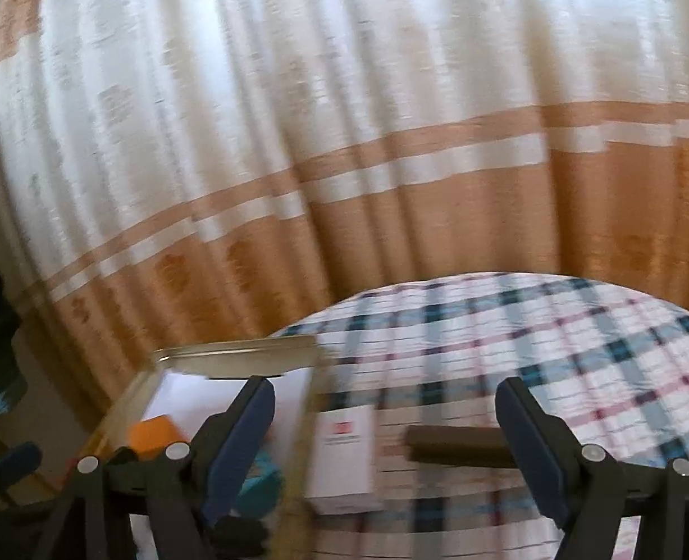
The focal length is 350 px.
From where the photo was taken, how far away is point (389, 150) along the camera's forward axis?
1.301 feet

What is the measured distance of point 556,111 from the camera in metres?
0.34

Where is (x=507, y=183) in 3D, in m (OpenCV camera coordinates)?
(0.188, -0.114, 0.359)

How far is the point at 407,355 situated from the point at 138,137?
0.58m

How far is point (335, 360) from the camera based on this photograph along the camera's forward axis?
34.0 cm

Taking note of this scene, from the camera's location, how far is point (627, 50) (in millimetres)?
280

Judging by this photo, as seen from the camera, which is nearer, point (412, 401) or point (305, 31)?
point (412, 401)

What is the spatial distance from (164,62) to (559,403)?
61.0 cm

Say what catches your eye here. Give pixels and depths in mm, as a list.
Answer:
- plaid cloth [604,350]: 221 mm
- small white box [343,457]: 203 mm

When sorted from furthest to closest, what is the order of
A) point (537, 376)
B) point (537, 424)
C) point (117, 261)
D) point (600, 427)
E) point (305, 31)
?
1. point (117, 261)
2. point (305, 31)
3. point (537, 376)
4. point (600, 427)
5. point (537, 424)

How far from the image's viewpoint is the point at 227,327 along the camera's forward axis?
2.224 feet

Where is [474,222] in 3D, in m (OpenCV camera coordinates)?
(0.160, -0.073, 0.405)

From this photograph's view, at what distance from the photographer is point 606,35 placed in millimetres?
287

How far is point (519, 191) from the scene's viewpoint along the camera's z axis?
0.35 m

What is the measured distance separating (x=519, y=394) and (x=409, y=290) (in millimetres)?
309

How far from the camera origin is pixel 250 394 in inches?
3.99

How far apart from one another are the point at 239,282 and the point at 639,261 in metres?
0.66

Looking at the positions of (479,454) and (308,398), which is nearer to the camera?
(479,454)
